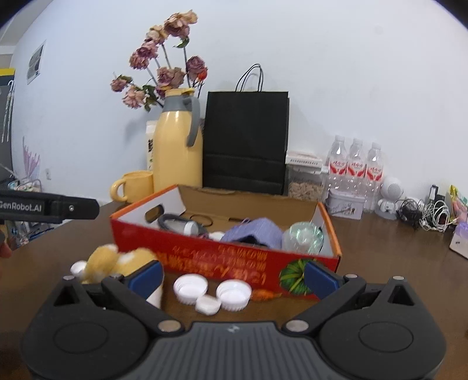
Query: If the image is turned a quarter turn counterclockwise, does the plush toy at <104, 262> end up higher or lower than the white cap at <234, 293>?
Result: lower
Query: After the plush toy and the white cap at <234, 293> trade places, the plush toy ends up on which side of where it started in the image, left or right?
Result: right
